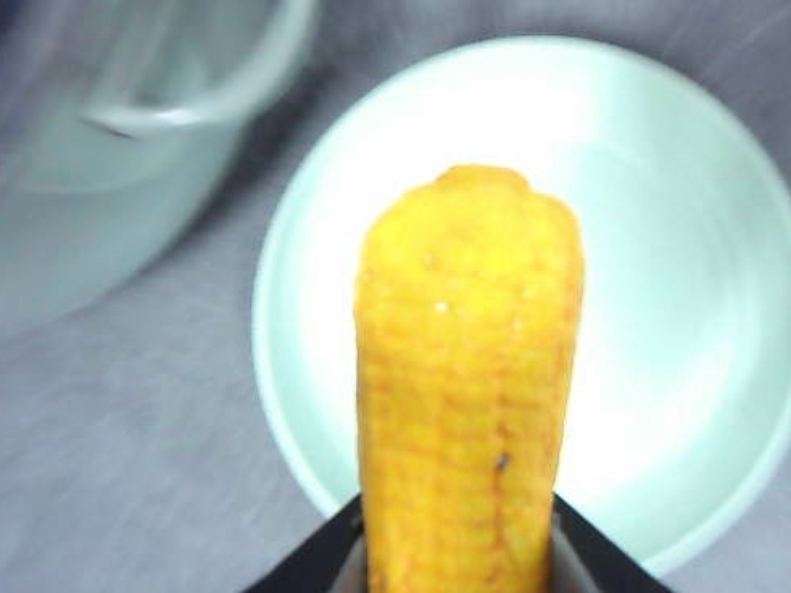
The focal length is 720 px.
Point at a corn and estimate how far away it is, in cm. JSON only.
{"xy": [471, 273], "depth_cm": 9.3}
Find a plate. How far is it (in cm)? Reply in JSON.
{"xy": [696, 342], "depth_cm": 28.5}
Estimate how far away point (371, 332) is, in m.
0.098
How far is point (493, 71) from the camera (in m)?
0.251
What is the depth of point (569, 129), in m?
0.267
